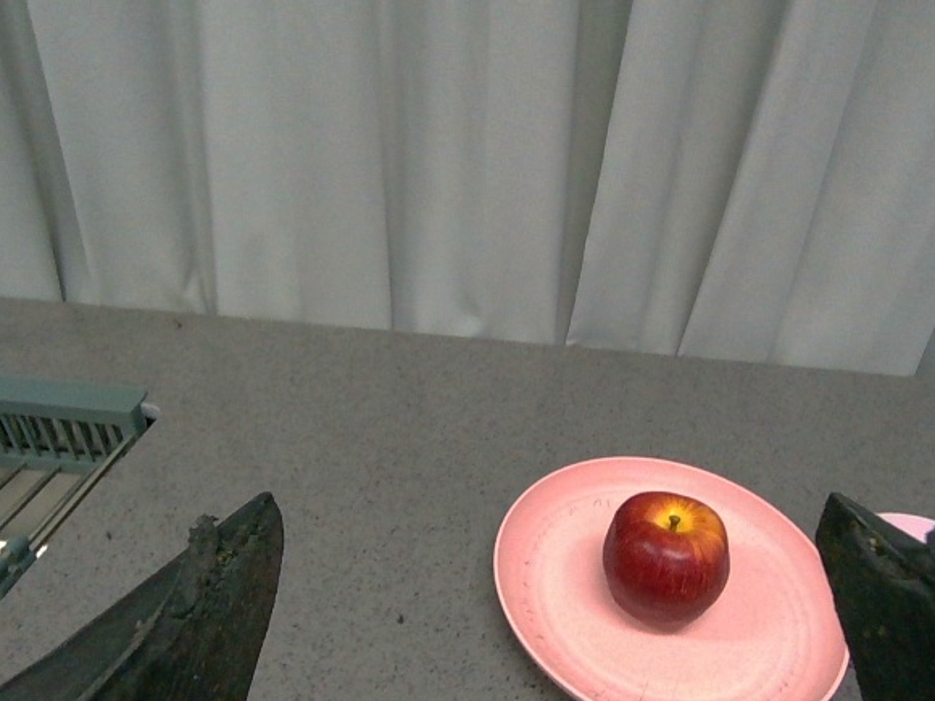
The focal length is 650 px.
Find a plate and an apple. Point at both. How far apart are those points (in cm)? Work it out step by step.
Plate: at (737, 677), depth: about 38.4 cm
Apple: at (666, 547), depth: about 37.4 cm
Offset across the image: about 9.4 cm
Depth offset = 38.4 - 37.4 = 1.0 cm
Straight-line distance = sqrt(offset across the image^2 + depth offset^2) = sqrt(9.4^2 + 1.0^2) = 9.5 cm
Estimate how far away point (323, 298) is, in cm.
74.3
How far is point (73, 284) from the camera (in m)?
0.78
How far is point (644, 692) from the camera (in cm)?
37.3
